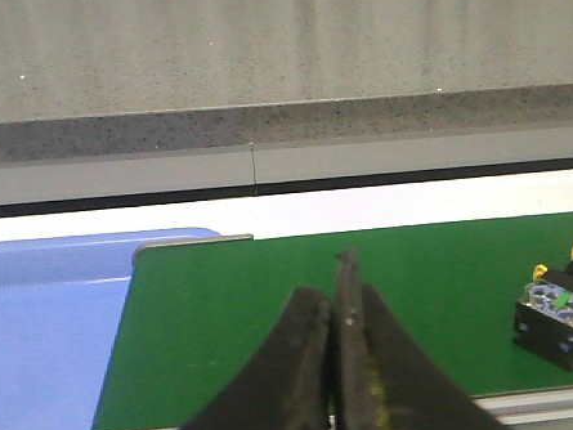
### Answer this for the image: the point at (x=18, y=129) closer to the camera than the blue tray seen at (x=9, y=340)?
no

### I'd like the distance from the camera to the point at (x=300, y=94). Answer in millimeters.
approximately 579 mm

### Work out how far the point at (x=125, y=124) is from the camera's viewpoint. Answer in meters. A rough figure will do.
approximately 0.57 m

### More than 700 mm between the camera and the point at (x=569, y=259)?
no

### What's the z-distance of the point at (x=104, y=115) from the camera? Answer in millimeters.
approximately 566 mm

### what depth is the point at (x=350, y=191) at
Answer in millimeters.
approximately 611 mm

